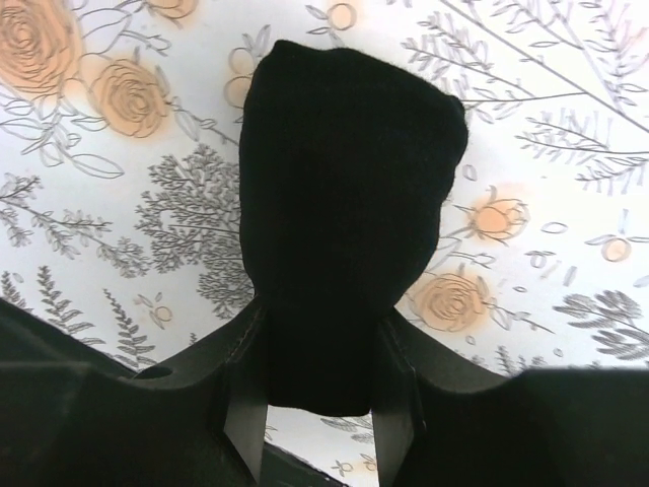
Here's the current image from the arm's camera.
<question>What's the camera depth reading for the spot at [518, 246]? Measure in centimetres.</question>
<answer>approx. 15.3 centimetres</answer>
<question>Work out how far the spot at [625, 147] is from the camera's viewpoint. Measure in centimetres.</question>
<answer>approx. 13.7 centimetres</answer>
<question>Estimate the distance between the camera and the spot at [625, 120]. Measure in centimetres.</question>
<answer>approx. 13.4 centimetres</answer>
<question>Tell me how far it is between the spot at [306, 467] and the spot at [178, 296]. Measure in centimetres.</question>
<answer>approx. 11.1 centimetres</answer>
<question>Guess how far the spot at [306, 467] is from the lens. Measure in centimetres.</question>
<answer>approx. 20.5 centimetres</answer>
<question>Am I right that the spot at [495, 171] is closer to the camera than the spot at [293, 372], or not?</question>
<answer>no</answer>
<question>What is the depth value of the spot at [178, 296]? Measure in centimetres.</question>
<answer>approx. 17.4 centimetres</answer>
